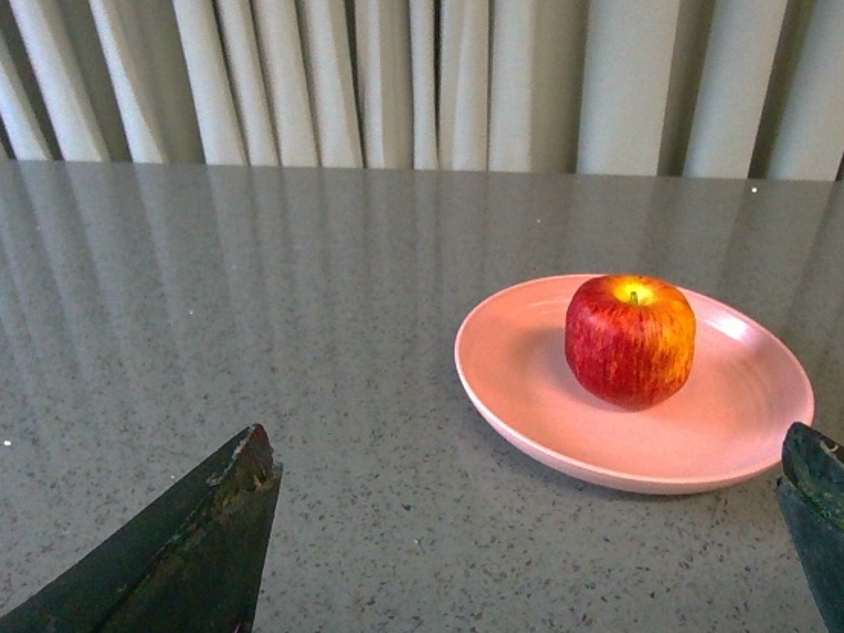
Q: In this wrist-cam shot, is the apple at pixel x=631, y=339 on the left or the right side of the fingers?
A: right
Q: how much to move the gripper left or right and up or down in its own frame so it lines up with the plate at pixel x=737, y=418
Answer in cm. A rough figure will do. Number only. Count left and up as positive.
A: (-14, -15)
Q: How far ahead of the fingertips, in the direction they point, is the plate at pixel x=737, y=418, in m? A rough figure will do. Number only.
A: 0.17
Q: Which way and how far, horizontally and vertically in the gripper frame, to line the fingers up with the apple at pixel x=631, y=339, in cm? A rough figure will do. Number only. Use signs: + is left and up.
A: (-8, -10)
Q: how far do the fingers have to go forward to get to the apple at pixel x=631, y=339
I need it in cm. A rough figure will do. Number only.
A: 18
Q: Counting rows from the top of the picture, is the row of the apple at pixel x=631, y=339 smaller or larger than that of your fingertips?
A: smaller
